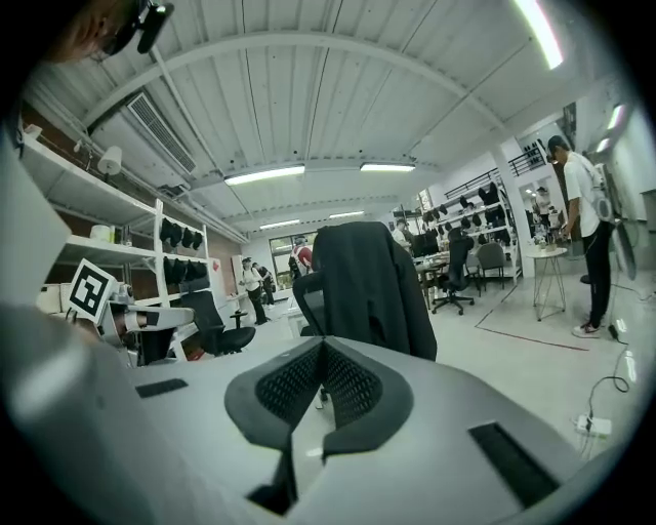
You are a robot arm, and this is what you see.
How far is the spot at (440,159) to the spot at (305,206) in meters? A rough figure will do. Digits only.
3.8
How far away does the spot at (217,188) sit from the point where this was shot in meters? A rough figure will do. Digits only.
2.5
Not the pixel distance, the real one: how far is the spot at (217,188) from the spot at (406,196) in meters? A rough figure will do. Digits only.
5.3
